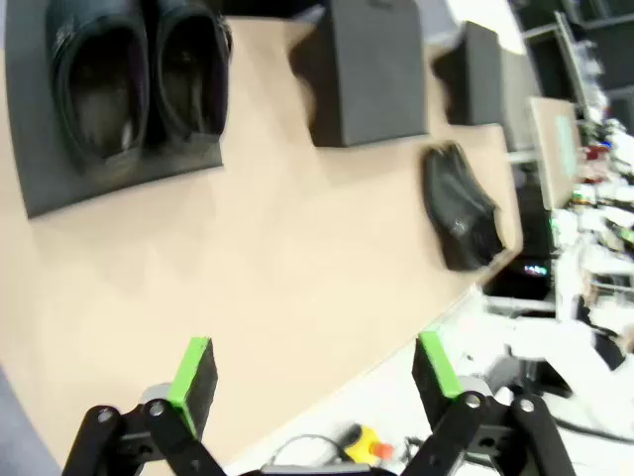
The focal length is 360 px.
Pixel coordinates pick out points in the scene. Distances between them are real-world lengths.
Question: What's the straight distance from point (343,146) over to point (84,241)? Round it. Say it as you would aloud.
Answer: fourteen inches

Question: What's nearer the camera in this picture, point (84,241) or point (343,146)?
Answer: point (84,241)

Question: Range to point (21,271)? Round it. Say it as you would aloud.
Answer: eleven inches

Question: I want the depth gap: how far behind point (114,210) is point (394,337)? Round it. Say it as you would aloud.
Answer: eleven inches

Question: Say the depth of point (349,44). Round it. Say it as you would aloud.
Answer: seventeen inches

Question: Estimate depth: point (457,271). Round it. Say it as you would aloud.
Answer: twenty-eight inches

